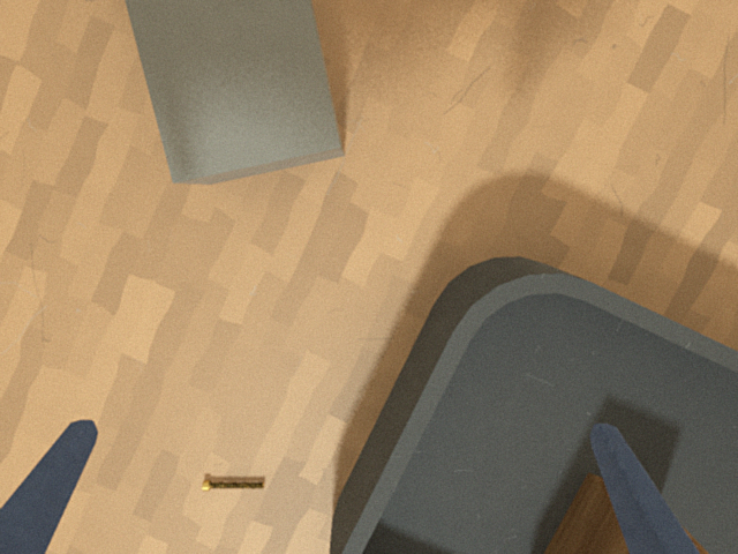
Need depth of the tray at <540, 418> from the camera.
23.2 cm

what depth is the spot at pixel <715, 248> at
22.4 cm

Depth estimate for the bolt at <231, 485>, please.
23.4 cm

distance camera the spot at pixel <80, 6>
20.5 cm

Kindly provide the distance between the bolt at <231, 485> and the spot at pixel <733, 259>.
23.4 cm

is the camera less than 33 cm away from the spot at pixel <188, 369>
Yes

